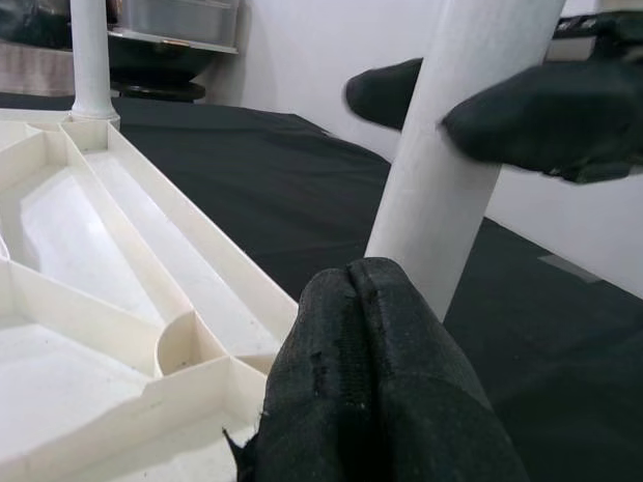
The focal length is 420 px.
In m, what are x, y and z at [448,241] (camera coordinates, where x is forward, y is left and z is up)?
(0.141, -0.043, 0.000)

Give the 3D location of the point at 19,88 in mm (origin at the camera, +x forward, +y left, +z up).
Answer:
(1150, 822, 414)

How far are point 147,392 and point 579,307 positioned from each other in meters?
0.39

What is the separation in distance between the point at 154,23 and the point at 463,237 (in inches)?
40.52

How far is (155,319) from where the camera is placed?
0.772ft

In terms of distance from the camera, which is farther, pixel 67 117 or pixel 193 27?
pixel 193 27

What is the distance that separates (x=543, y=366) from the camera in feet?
0.98

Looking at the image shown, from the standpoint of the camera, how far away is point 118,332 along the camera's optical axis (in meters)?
0.21

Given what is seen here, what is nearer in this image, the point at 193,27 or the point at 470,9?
the point at 470,9

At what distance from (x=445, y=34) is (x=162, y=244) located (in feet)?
0.80

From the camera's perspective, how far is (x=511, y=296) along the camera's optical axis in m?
0.39

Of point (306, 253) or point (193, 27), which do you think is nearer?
point (306, 253)

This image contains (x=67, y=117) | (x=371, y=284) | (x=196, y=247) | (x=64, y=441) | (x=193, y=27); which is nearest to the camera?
(x=371, y=284)

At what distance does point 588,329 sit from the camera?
14.23 inches

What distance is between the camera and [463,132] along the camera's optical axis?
118 mm

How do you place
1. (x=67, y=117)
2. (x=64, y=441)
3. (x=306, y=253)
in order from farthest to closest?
(x=67, y=117)
(x=306, y=253)
(x=64, y=441)

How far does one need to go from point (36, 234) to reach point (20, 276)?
3.28 inches

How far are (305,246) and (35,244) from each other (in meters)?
0.21

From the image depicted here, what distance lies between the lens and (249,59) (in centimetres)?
103.6

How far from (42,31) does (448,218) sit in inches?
52.99

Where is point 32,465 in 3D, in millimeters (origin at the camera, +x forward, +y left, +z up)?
(141, 95, -74)

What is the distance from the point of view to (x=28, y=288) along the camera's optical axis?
22.4 cm

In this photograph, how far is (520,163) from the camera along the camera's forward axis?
0.12 meters
